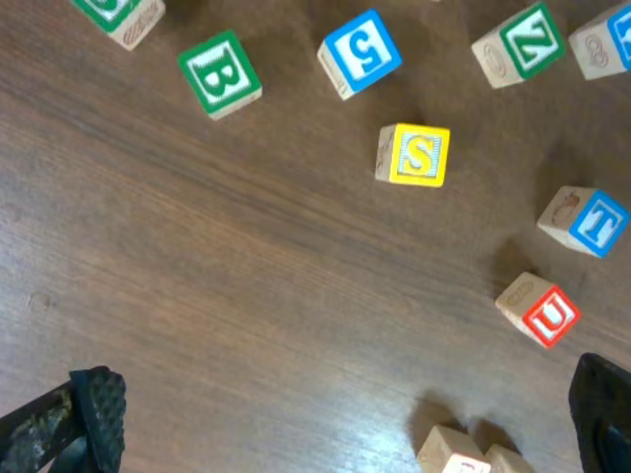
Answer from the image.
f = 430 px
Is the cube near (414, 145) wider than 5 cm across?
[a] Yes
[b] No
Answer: [b] No
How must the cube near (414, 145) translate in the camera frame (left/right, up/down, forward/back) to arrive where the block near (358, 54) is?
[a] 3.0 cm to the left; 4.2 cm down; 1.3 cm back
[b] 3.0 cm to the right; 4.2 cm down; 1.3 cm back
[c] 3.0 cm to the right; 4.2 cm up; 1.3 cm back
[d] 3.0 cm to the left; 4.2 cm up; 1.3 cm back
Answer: [d] 3.0 cm to the left; 4.2 cm up; 1.3 cm back
